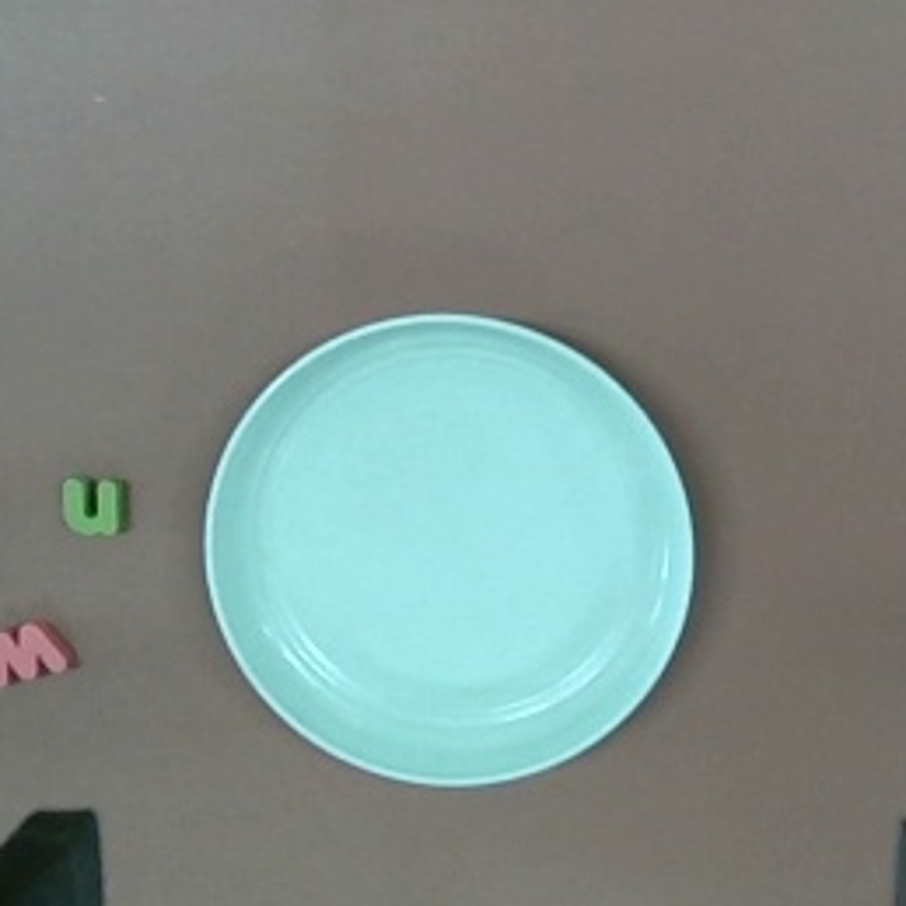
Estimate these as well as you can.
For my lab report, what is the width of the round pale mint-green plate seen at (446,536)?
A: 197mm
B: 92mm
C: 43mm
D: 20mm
A
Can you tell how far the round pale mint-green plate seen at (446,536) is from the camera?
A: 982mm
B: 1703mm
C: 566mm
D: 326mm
C
